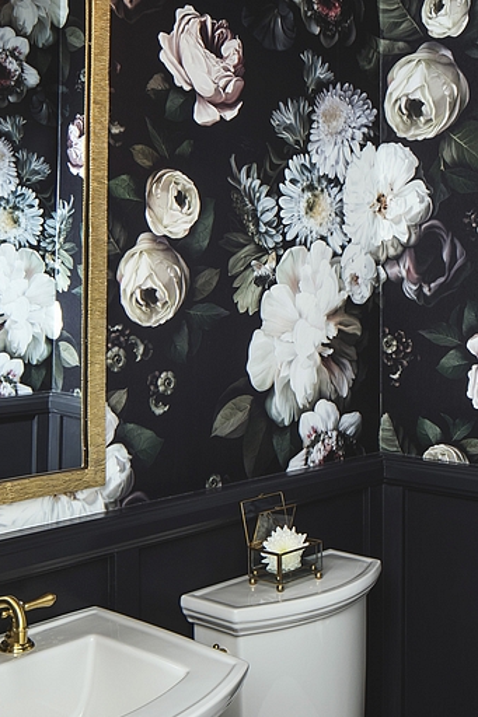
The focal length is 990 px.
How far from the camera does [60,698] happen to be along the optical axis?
5.16ft

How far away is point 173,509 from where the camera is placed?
6.32ft

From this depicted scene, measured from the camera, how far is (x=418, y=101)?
7.74ft

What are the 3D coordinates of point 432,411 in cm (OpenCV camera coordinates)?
(46, 13, 234)

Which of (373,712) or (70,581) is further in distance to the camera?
(373,712)

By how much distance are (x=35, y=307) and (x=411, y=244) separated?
1.04 metres

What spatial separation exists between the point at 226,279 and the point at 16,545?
2.33ft

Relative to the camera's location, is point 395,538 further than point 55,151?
Yes

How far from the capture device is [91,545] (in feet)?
5.83

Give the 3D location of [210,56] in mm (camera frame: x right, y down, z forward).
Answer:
(-55, -601, 2009)

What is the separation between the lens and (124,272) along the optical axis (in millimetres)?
1842

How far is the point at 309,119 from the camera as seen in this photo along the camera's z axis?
7.36 ft

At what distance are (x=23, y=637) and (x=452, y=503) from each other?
1108 millimetres

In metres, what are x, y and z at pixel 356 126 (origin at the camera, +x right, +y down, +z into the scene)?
(0.28, -0.55, 2.38)

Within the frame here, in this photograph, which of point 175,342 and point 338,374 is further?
point 338,374

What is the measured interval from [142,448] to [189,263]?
0.38 metres

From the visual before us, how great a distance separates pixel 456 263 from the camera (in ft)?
7.51

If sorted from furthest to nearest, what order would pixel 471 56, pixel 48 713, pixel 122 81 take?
pixel 471 56
pixel 122 81
pixel 48 713

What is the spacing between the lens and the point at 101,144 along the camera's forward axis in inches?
70.2

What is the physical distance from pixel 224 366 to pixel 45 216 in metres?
0.53

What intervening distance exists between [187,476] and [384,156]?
3.19 feet

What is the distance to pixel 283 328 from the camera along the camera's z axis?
7.22 ft

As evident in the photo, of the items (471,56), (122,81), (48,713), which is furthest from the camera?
(471,56)
